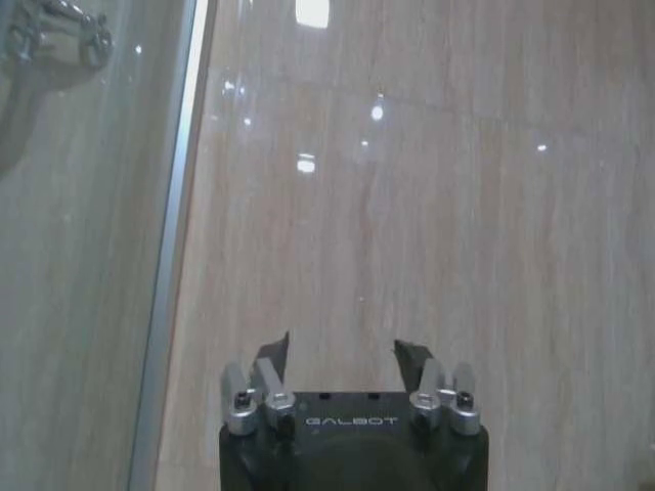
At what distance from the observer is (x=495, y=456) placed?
1.953 ft

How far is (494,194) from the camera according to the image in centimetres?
70.2

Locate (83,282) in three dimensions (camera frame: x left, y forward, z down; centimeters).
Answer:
(41.9, 56.7, 3.8)

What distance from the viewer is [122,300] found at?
0.57 meters

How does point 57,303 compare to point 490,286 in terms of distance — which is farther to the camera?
point 490,286

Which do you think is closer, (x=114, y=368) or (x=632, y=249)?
(x=114, y=368)

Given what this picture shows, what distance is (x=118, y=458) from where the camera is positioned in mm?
525

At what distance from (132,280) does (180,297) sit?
0.267 feet

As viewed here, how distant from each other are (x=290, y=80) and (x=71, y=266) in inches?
18.75

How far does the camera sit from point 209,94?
0.67 metres

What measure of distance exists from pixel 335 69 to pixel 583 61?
0.58 metres

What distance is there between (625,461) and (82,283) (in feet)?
3.31

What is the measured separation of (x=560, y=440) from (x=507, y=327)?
0.579ft

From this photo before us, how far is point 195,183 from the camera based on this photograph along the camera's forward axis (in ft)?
2.12

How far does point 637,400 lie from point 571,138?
1.386 feet

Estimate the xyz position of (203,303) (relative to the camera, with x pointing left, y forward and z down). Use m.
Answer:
(0.233, 0.618, 0.070)

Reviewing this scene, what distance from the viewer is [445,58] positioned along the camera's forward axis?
2.382 ft

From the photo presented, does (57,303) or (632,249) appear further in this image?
(632,249)

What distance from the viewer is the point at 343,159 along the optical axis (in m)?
0.68

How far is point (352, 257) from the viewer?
2.154 ft

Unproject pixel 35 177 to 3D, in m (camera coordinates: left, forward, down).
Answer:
(0.523, 0.594, -0.101)
